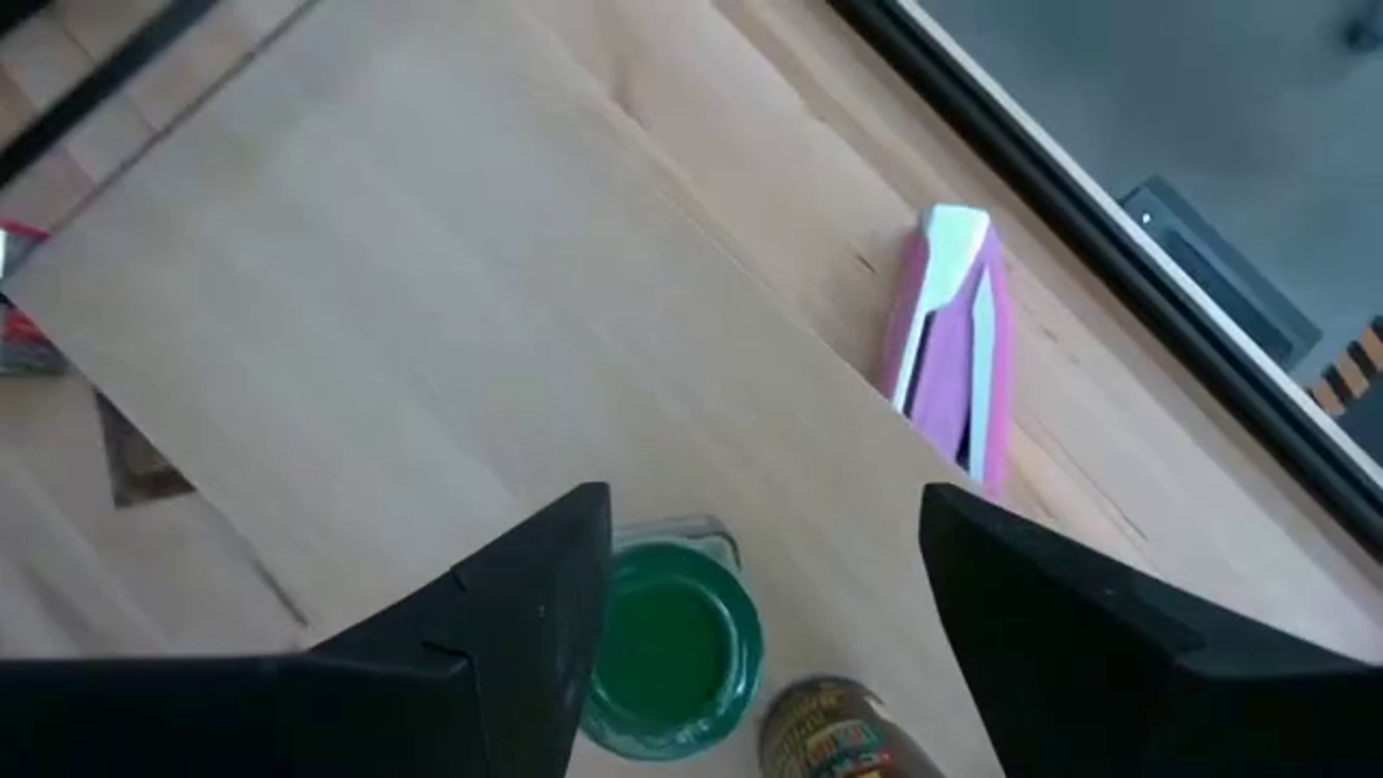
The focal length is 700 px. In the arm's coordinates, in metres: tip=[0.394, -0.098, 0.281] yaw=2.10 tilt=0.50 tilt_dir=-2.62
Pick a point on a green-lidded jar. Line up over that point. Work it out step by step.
Green-lidded jar: at (679, 660)
Going straight down, the gripper lands at: (731, 501)
Gap right in the picture ≈ -0.015 m
Gap up in the picture ≈ -0.031 m
Picture right, in the arm's axes = (cos(yaw), sin(yaw)) = (cos(2.10), sin(2.10)) = (-0.505, 0.863)
Picture up, in the arm's axes = (-sin(yaw), cos(yaw)) = (-0.863, -0.505)
Move = gap right * picture right + gap up * picture up = -0.015 * (-0.505, 0.863) + (-0.031) * (-0.863, -0.505) = (0.034, 0.003) m
Goal = tip + move = (0.394, -0.098) + (0.034, 0.003) = (0.428, -0.095) m
Distance to move = sqrt(0.034^2 + 0.003^2) = 0.034 m
Lined up before the move (within 0.02 m)? 0.034 >= 0.02, so no
